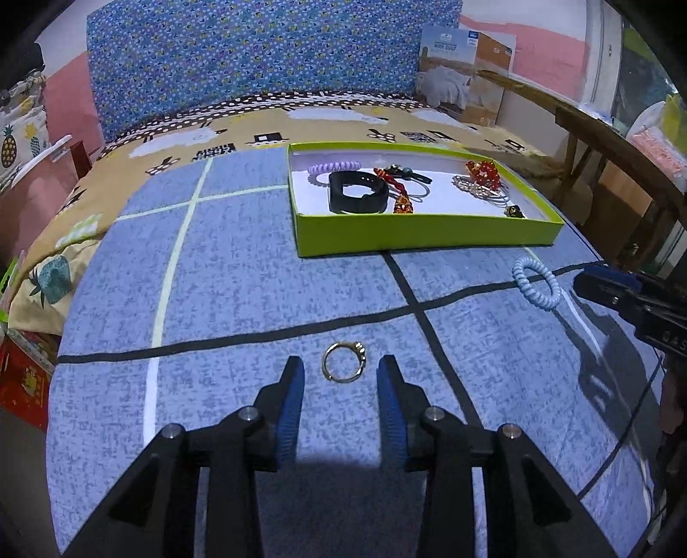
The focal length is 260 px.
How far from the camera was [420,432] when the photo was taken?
0.225 ft

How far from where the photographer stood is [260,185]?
0.24 metres

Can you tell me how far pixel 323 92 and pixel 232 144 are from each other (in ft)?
2.78

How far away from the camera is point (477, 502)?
0.08 metres

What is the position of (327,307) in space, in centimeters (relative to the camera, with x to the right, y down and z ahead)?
(-0.7, 0.7, 15.1)

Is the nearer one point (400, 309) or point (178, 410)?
point (178, 410)

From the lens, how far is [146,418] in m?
0.10

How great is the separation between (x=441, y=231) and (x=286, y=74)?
4.165 feet

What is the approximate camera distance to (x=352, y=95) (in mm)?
1012

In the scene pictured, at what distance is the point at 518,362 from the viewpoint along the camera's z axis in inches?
5.12

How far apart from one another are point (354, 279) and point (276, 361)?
0.07 meters

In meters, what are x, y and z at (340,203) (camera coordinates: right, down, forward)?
(0.000, -0.073, 0.202)

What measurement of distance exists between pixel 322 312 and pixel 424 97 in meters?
1.50

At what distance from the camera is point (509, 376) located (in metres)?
0.12

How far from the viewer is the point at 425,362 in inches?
5.13

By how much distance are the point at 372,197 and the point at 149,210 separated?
0.742 ft

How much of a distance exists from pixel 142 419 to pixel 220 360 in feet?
0.18

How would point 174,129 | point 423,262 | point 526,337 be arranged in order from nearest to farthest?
point 526,337 < point 423,262 < point 174,129

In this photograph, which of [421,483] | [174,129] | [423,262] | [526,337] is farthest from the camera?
[174,129]

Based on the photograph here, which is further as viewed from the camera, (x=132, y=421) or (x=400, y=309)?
(x=400, y=309)

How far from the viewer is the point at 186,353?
0.12 m

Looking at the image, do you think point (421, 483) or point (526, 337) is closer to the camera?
point (421, 483)

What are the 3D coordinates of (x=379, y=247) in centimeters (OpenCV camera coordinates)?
(2.8, -3.3, 18.0)
